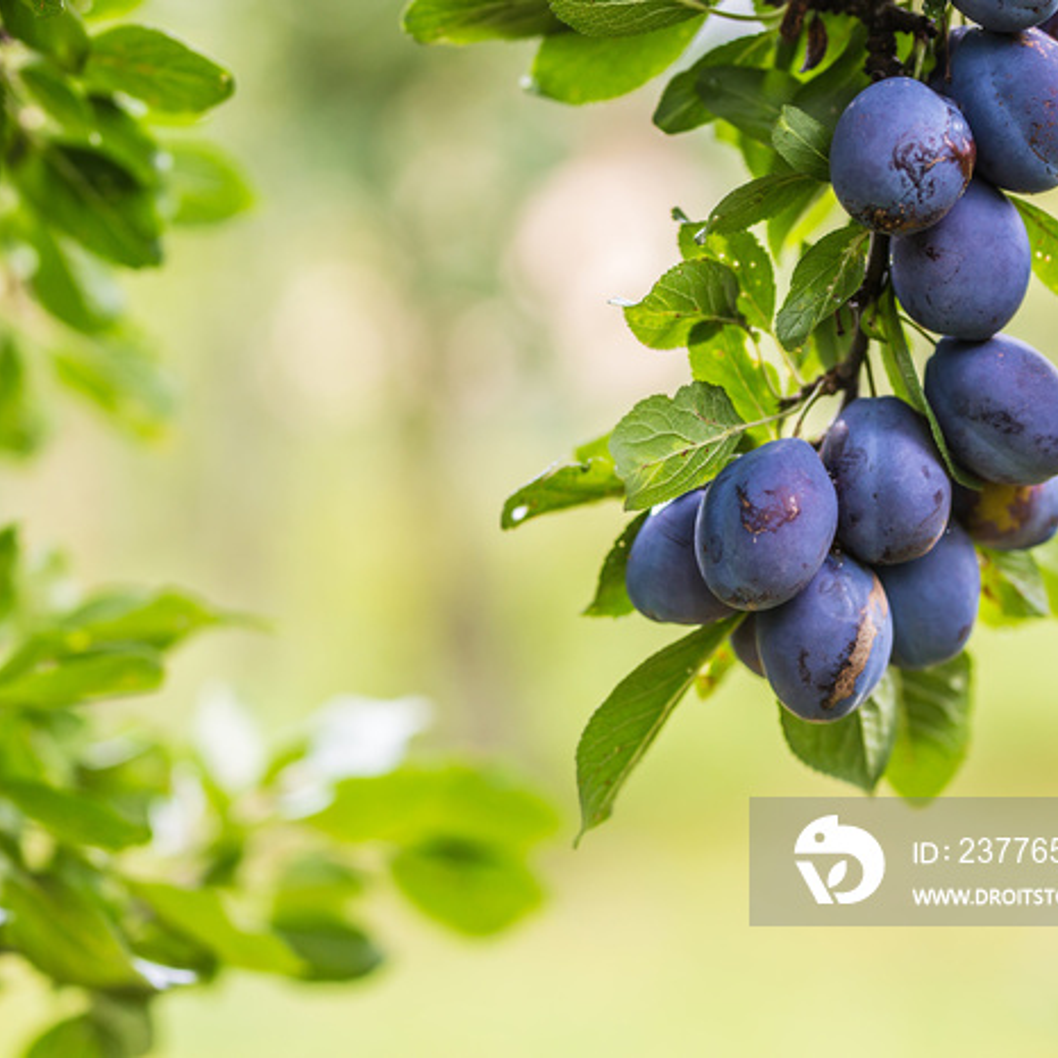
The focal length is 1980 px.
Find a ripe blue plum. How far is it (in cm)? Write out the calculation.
Pixel: (766, 525)
Edge pixels: (732, 605), (802, 441)
Size in the image = √((802 − 732)² + (605 − 441)²) = 178 px
Actual size ≈ 4.0 cm
Distance from the camera = focal length × actual size / size in the image = 1980 × 4.0 / 178 = 44.5 cm
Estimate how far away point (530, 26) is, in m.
0.516
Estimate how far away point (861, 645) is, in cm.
45.0
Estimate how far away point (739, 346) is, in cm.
48.2
